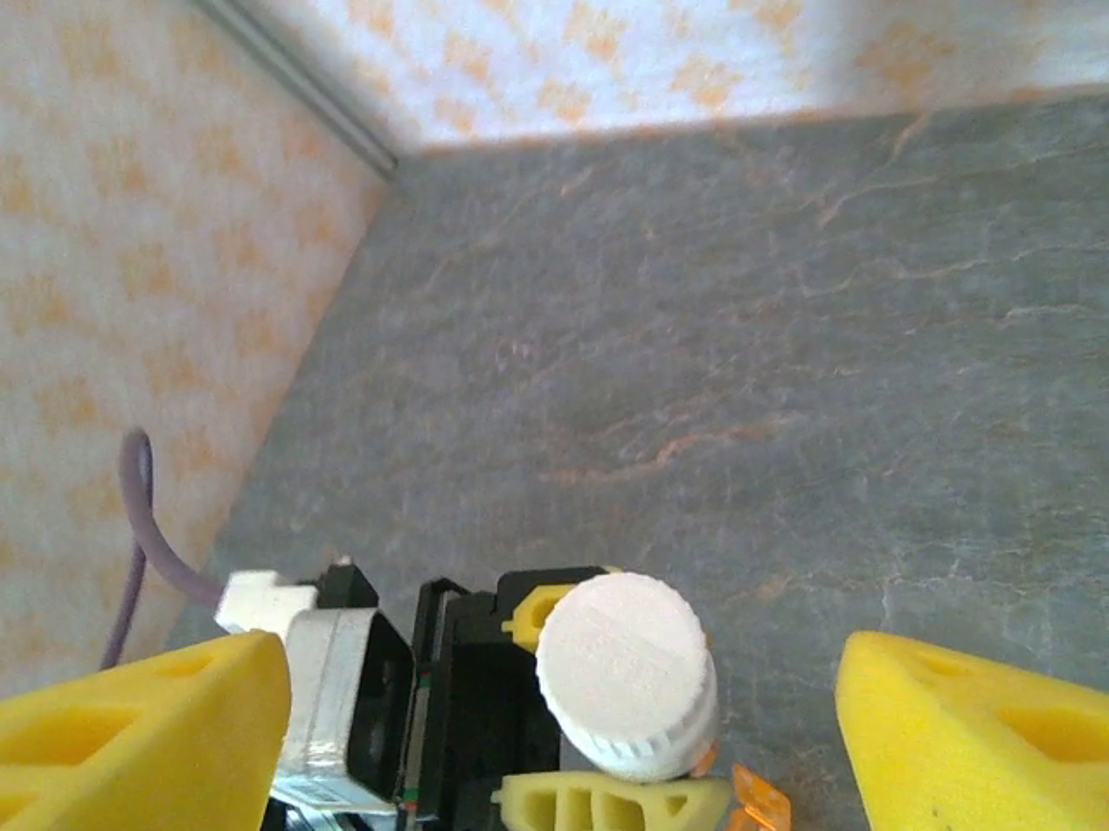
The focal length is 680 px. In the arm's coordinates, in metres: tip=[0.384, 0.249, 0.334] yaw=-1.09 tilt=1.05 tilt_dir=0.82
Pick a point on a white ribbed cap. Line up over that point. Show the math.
White ribbed cap: at (626, 670)
Where the gripper would land: (887, 744)
Gap right in the image ≈ -0.023 m
Gap up in the image ≈ 0.008 m
Image right, in the arm's axes = (cos(yaw), sin(yaw)) = (cos(-1.09), sin(-1.09)) = (0.462, -0.887)
Image up, in the arm's axes = (-sin(yaw), cos(yaw)) = (0.887, 0.462)
Move = gap right * image right + gap up * image up = -0.023 * (0.462, -0.887) + 0.008 * (0.887, 0.462) = (-0.004, 0.024) m
New position = tip + move = (0.384, 0.249) + (-0.004, 0.024) = (0.380, 0.273) m
Length of the move = sqrt((-0.004)^2 + 0.024^2) = 0.024 m
Lined up to begin with (within 0.02 m)? 0.024 >= 0.02, so no
